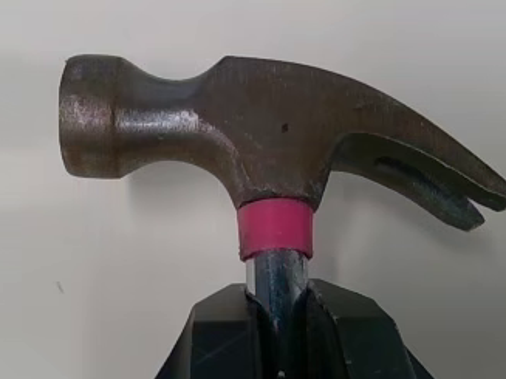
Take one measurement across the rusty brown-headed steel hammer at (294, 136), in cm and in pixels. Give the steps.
Real span ≈ 6.8 cm
Edge pixels: (59, 113), (473, 155)
Span in pixels = √((473 − 59)² + (155 − 113)²) = 416 px
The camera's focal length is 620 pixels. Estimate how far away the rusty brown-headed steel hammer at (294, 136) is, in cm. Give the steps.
Distance from the camera = focal length × real span / span in pixels = 620 × 6.8 / 416 = 10.1 cm
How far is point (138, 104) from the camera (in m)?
0.101
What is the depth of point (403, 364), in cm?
7.1
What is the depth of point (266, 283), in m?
0.094
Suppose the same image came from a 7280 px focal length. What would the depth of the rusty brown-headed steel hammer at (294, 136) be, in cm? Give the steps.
Distance from the camera = focal length × real span / span in pixels = 7280 × 6.8 / 416 = 119.0 cm
